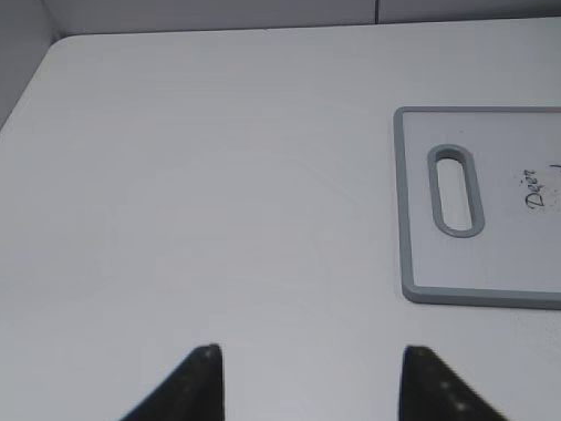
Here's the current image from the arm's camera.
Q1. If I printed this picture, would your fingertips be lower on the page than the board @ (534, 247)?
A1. Yes.

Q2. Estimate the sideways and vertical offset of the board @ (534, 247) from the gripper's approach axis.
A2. Right by 17.5 centimeters; down by 7.8 centimeters.

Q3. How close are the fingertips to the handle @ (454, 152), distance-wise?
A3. 41.1 centimeters.

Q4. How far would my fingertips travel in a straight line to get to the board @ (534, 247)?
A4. 34.6 centimeters.

